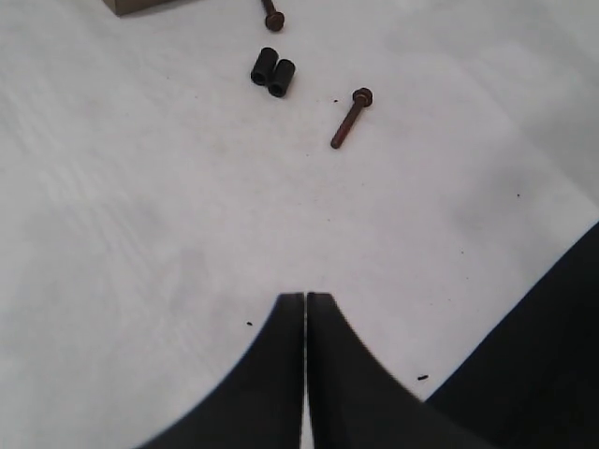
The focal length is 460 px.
**Question:** Estimate how far from the lens pixel x=150, y=188 is. Use a full sentence.
**Answer:** The estimated depth of pixel x=150, y=188 from the camera is 0.361 metres.

**Question:** Pixel x=578, y=402 is how far from the camera? Tell me briefly.
**Answer:** The image puts pixel x=578, y=402 at a depth of 0.376 metres.

**Question:** camera to pixel x=495, y=427 distance pls
Use a full sentence.
**Answer:** The distance between the camera and pixel x=495, y=427 comes out to 0.348 metres.

